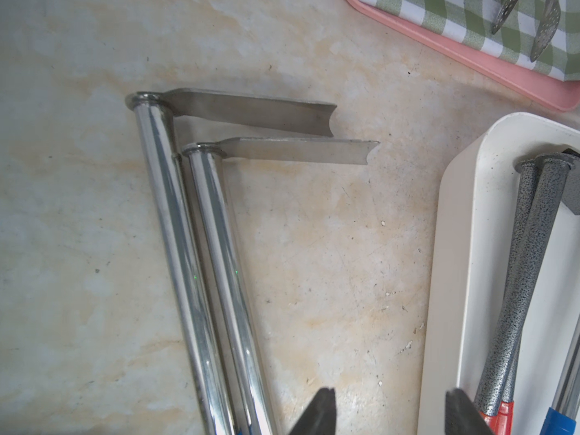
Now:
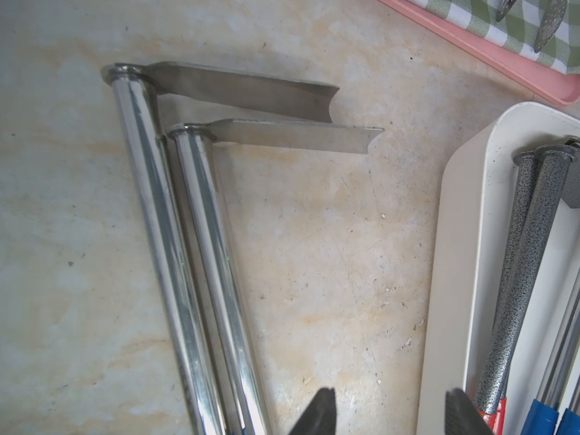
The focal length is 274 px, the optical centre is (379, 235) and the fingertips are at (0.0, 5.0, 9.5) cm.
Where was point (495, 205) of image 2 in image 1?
[493, 211]
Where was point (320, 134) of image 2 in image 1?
[322, 147]
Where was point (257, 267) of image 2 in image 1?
[264, 273]
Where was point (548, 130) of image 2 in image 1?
[543, 139]
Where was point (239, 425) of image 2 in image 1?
[246, 421]
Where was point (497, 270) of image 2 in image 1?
[500, 274]
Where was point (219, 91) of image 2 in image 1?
[229, 112]
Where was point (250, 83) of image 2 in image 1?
[257, 104]
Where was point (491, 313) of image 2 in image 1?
[493, 316]
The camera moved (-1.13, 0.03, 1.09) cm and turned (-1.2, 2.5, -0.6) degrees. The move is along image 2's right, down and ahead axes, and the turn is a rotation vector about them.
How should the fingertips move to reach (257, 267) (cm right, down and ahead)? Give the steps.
Match in image 1: (264, 273)
Lens distortion: small
With the camera's turn undone = (264, 273) rotated by (1.2, -2.5, 0.6) degrees = (250, 267)
Shift in x = 250 - 257 = -7 px, too small to triangulate
Depth by eye ~ 21.7 cm
Right of the camera = (x - centre x) * depth / focal length = (257 - 379) * 21.7 / 274 = -9.7 cm
Down from the camera = (y - centre y) * depth / focal length = (267 - 235) * 21.7 / 274 = 2.5 cm
Offset = (right, down, depth) - fingertips = (-9.7, 2.5, 21.7) - (0.0, 5.0, 9.5) = (-9.7, -2.5, 12.2) cm
Between the fingers? no
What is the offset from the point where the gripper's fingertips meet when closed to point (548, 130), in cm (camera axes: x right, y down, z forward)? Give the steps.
Match in image 1: (543, 139)
Lens distortion: small
With the camera's turn undone = (543, 139) rotated by (1.2, -2.5, 0.6) degrees = (529, 137)
Shift in x = 529 - 548 = -19 px
Pixels from centre = 529 - 379 = 150 px
Depth = (focal length * move right - pixels from centre * move ahead) / shift = (274 * (-1.13) - 150 * 1.09) / (-19) = (-309.62 - 163.5) / (-19) = -473.12 / (-19) = 24.9 cm
Right of the camera ~ 15.3 cm
Down from the camera ~ -8.9 cm
Offset = (right, down, depth) - fingertips = (15.3, -8.9, 24.9) - (0.0, 5.0, 9.5) = (15.3, -13.9, 15.4) cm
Between the fingers? no
